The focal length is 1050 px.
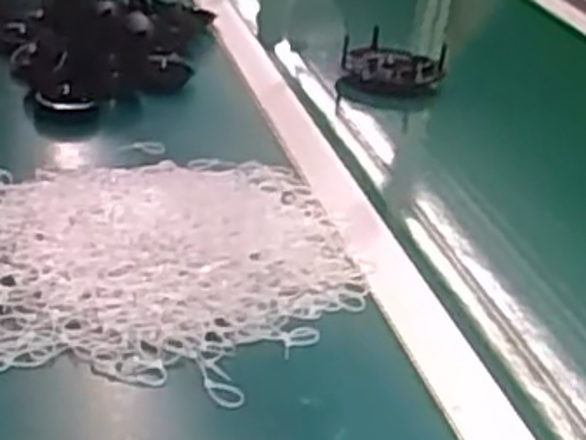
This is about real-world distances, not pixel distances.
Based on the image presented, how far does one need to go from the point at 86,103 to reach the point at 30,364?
38.4 centimetres

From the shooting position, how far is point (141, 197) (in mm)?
714

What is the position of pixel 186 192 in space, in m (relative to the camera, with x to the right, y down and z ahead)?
(-0.076, -0.020, 0.744)

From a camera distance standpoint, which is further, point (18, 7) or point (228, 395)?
point (18, 7)

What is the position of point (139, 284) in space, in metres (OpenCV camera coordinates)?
(-0.094, 0.040, 0.640)

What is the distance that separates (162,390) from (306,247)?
174 millimetres

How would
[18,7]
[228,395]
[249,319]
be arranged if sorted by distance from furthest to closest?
[18,7], [249,319], [228,395]

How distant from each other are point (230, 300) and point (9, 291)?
136mm

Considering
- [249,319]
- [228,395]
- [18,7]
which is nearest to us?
[228,395]

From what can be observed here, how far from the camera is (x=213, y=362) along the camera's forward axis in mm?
594

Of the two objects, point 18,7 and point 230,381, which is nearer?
point 230,381

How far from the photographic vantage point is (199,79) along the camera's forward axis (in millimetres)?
991

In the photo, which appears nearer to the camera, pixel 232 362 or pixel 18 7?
pixel 232 362

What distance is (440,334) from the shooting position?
64.0 cm

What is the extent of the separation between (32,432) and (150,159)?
1.130 ft

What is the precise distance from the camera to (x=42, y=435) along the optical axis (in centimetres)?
52.2

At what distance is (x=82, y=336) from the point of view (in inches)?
23.61

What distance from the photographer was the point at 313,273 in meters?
0.681

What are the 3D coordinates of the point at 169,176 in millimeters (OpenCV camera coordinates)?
(-92, -32, 778)

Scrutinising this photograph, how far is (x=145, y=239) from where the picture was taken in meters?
0.675

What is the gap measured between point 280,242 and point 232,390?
15.5cm

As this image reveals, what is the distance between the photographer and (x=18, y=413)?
53.9 centimetres

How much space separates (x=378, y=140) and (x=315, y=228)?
11.97 inches
